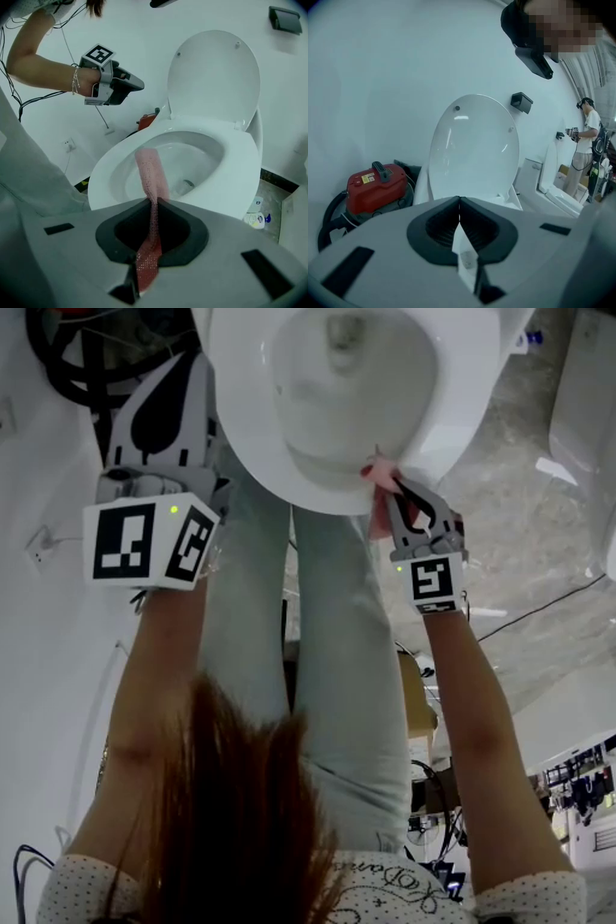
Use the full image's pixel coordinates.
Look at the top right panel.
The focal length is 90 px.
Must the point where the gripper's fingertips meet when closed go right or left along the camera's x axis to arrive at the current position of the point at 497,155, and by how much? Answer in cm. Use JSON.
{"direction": "right", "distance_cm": 13.5}

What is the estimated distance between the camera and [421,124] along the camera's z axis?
1.778 feet

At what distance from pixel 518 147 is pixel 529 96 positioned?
758mm

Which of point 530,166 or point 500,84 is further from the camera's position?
point 530,166

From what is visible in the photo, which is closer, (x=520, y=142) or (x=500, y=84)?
(x=500, y=84)

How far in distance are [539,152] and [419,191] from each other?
4.352 feet

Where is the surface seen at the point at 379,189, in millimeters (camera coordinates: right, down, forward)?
(-301, 132, 249)

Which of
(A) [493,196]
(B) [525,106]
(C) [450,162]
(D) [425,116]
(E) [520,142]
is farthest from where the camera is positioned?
(E) [520,142]

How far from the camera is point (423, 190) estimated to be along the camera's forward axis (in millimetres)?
234

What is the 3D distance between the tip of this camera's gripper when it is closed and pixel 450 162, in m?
0.173

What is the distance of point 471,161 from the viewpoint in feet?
1.020

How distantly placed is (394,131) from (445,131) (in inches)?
18.57

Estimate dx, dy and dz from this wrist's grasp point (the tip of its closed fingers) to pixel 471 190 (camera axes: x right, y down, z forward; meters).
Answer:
(0.032, 0.084, 0.210)

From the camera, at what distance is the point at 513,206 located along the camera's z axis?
31.7cm

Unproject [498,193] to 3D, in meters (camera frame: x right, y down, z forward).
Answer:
(0.157, 0.172, 0.360)

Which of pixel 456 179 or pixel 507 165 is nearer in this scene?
pixel 456 179

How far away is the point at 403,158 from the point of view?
566mm

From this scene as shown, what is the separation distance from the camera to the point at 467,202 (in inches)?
3.45

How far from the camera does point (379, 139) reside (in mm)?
483

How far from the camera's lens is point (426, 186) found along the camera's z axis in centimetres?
24.5

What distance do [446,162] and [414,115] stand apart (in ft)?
1.460

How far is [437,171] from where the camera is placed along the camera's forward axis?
258 millimetres

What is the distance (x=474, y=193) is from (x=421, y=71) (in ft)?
2.467

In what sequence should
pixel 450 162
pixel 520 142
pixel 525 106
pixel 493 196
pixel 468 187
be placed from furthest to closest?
pixel 520 142 → pixel 525 106 → pixel 493 196 → pixel 468 187 → pixel 450 162

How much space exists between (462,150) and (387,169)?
0.371 metres

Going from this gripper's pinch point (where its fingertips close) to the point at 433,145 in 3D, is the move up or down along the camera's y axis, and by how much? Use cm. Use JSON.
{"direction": "up", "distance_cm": 7.5}

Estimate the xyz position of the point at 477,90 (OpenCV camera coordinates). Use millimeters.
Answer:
(112, -455, 570)
